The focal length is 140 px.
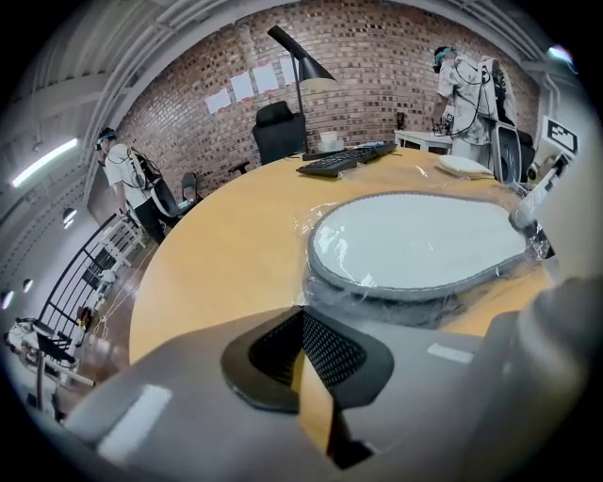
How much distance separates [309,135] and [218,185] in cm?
149.2

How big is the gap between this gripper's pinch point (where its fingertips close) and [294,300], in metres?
0.024

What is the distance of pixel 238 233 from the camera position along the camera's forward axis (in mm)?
231

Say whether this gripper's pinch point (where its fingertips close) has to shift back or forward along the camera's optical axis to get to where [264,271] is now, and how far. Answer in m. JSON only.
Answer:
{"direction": "forward", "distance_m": 0.049}

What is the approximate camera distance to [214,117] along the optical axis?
49.21 inches

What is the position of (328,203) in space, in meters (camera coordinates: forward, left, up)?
(0.237, -0.049, 0.060)

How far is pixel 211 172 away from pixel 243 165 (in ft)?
3.544

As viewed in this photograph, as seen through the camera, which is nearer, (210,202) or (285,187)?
(285,187)

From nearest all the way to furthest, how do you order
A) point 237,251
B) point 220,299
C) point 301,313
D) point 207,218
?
point 301,313
point 220,299
point 237,251
point 207,218

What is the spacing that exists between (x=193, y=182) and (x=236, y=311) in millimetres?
2347

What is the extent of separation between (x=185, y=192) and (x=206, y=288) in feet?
8.582

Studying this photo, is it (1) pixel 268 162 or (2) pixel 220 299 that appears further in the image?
(1) pixel 268 162

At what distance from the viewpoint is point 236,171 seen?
5.748 ft

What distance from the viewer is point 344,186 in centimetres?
27.4

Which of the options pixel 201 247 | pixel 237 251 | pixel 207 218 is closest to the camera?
pixel 237 251

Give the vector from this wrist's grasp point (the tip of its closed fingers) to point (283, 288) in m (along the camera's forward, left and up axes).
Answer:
(0.028, 0.025, 0.003)

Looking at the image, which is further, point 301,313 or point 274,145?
point 274,145

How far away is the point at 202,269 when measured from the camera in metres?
0.186

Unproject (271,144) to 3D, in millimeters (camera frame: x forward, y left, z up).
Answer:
(1176, 263, 887)

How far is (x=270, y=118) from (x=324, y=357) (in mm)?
1509

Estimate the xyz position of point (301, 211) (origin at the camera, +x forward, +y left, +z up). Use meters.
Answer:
(0.239, -0.002, 0.047)

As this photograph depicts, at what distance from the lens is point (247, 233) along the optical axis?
0.225m

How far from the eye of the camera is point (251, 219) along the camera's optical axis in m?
0.256

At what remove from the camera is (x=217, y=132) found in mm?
1385

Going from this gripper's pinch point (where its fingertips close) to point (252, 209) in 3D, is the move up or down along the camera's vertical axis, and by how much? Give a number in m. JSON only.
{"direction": "up", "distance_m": 0.115}

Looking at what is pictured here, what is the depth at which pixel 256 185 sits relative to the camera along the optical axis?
1.329 ft

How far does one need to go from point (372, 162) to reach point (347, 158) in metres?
0.097
